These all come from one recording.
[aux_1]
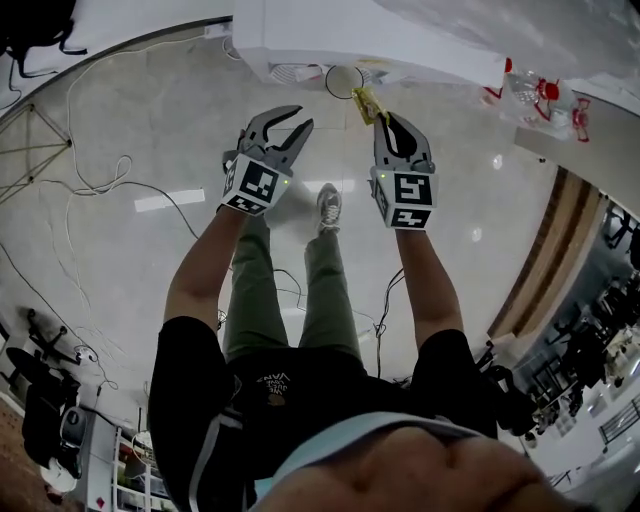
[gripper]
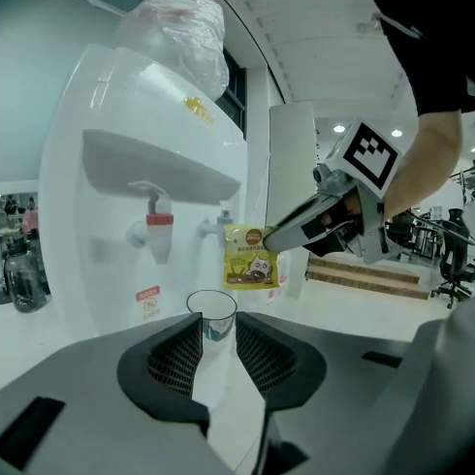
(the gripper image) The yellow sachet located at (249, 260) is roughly 8 cm across.
